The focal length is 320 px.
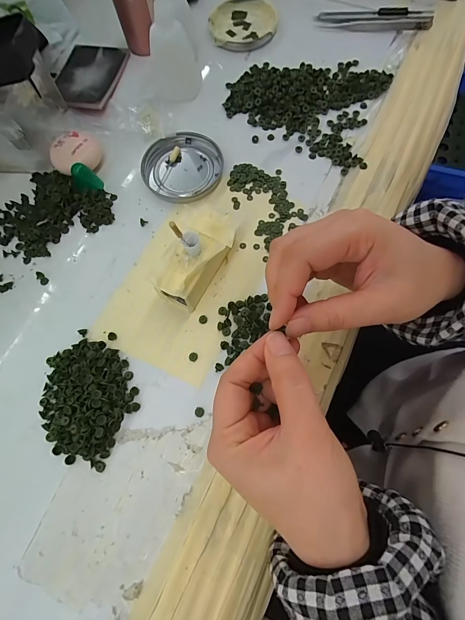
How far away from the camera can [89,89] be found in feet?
1.147

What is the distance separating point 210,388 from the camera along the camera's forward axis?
25.1 cm

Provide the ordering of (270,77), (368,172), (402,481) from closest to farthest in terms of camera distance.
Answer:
(402,481)
(368,172)
(270,77)

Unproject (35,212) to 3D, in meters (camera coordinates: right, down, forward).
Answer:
(-0.192, -0.094, 0.308)

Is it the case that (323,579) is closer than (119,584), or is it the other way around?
(323,579)

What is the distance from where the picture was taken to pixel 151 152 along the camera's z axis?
32.0cm

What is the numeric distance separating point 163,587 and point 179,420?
104 mm

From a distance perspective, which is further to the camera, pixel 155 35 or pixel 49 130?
pixel 49 130

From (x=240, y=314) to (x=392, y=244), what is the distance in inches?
5.02

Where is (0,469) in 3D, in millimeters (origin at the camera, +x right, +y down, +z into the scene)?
(-176, 122, 241)

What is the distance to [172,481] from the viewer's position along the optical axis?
23.1cm

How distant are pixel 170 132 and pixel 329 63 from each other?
194 mm

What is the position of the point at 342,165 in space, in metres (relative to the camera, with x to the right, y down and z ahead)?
(0.108, -0.142, 0.311)

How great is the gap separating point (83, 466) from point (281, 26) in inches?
19.67

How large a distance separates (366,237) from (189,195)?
0.191 metres

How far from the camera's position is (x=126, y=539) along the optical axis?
0.221 meters

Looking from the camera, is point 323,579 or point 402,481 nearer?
point 323,579

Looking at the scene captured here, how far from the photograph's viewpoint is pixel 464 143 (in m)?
0.888

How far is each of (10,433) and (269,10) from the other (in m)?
0.515

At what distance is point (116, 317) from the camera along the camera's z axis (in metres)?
0.274

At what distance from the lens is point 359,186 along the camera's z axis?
299 millimetres

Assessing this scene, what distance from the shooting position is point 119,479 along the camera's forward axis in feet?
0.768

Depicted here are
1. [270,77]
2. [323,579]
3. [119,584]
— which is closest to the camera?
[323,579]
